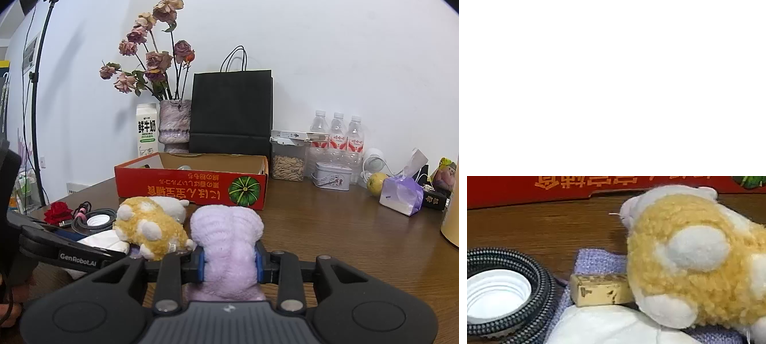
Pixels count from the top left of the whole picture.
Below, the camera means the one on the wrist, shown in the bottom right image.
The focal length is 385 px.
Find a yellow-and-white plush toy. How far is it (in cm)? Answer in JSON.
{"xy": [726, 269], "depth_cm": 15.4}
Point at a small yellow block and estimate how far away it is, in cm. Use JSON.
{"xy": [600, 289], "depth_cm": 18.5}
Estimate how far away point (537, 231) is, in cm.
27.8
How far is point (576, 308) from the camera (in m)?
0.183
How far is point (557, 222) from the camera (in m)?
0.291
